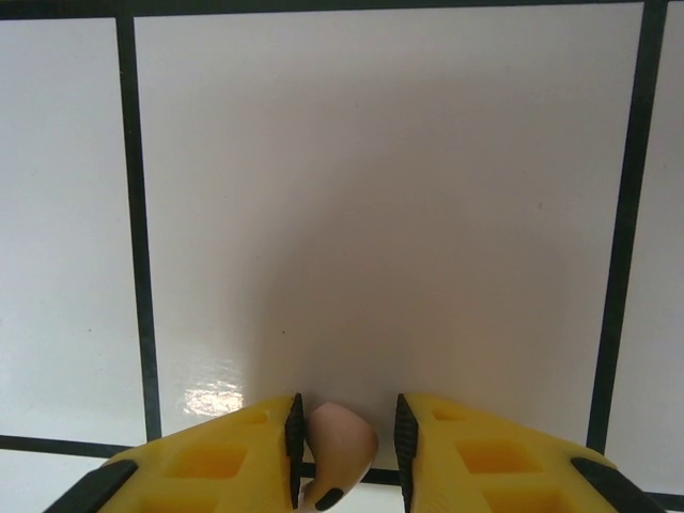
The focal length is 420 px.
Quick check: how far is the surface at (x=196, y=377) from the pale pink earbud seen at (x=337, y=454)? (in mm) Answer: 36
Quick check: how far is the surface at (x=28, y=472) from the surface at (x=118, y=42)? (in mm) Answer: 107
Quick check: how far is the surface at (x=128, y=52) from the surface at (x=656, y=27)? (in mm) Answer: 100
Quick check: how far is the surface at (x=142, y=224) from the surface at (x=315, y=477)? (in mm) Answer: 67
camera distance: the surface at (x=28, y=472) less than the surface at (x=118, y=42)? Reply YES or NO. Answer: NO
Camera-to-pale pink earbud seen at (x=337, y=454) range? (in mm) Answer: 90
